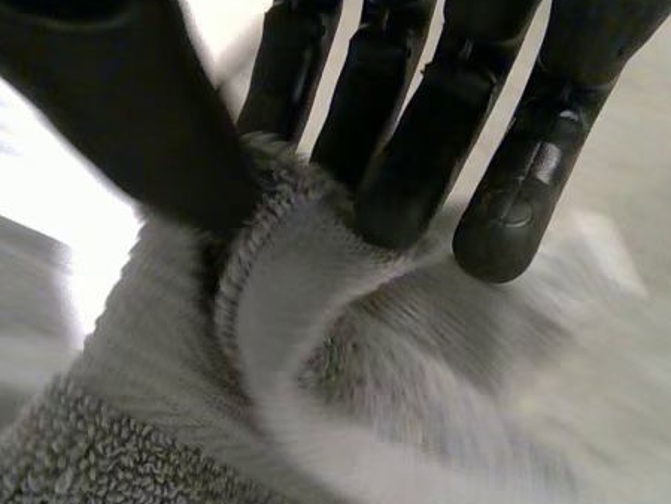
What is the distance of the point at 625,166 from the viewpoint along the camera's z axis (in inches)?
22.39

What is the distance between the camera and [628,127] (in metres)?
0.58

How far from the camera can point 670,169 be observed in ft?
1.80

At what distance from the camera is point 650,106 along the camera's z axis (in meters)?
0.57
